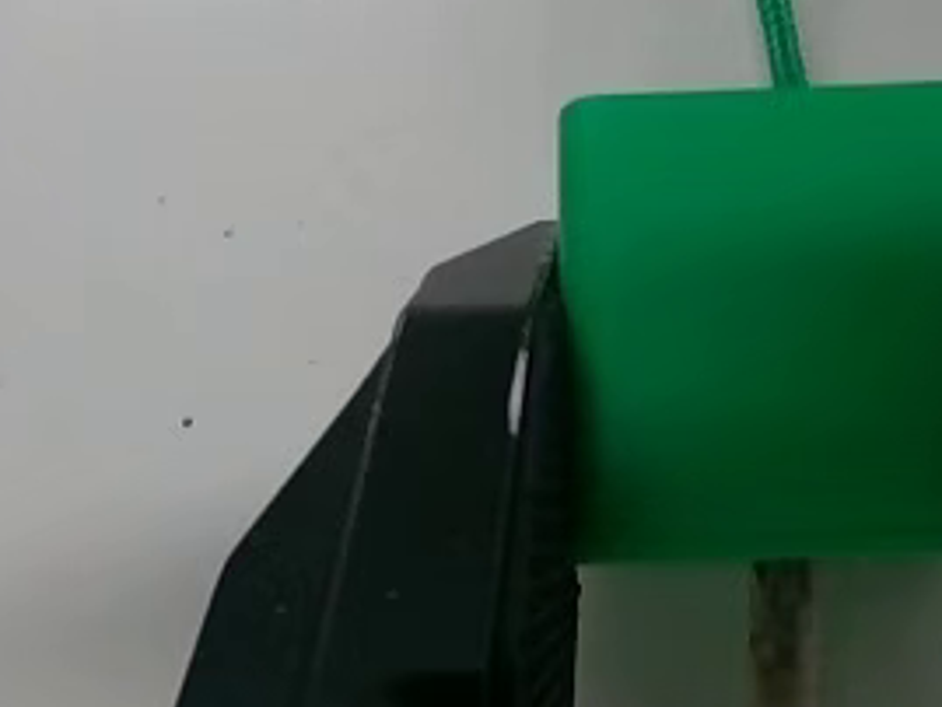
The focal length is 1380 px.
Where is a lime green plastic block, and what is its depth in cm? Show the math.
Position in the image: (789, 260)
Endpoints: (791, 92), (809, 554)
Span in the image = √((809 − 791)² + (554 − 92)²) = 462 px
Physical span ≈ 2.7 cm
Depth = focal length × physical span ÷ span in the image = 1380 × 2.7 ÷ 462 = 8.1 cm
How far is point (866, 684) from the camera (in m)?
0.097
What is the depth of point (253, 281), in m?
0.110
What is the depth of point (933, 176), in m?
0.082
